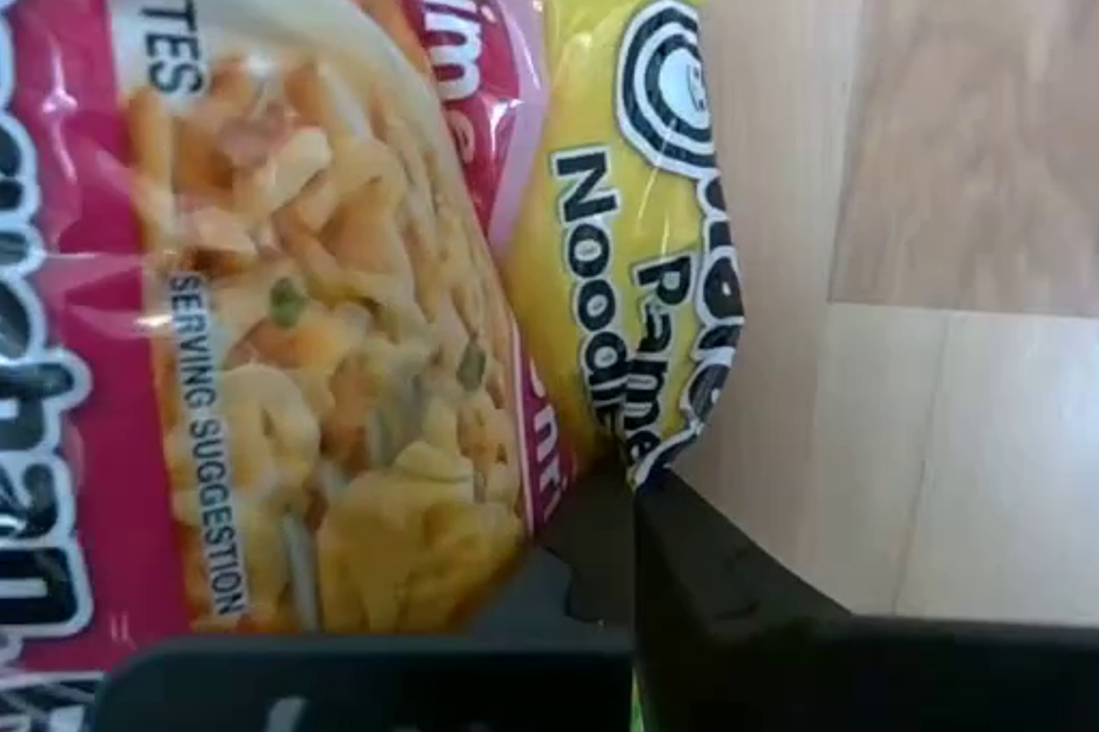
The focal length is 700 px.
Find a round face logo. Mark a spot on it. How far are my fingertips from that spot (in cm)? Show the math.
Where the fingertips would meet: at (619, 489), depth ≈ 10.9 cm
Round face logo: at (663, 106), depth ≈ 8.4 cm
Forward = object depth − fingertip depth = 8.4 − 10.9 = -2.5 cm
Right of the fingertips ≈ 0.3 cm
Down from the fingertips ≈ -5.0 cm
Total distance = √(forward² + right² + down²) = √((-2.5)² + 0.3² + (-5.0)²) = 5.6 cm
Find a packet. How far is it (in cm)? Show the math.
Location: (596, 184)
Edge pixels: (491, 242), (716, 162)
Size in the image = √((716 − 491)² + (242 − 162)²) = 239 px
Physical size ≈ 2.9 cm
Depth = focal length × physical size / size in the image = 700 × 2.9 / 239 = 8.5 cm
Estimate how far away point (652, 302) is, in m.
0.086
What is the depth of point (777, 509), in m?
0.100
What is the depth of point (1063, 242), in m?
0.088
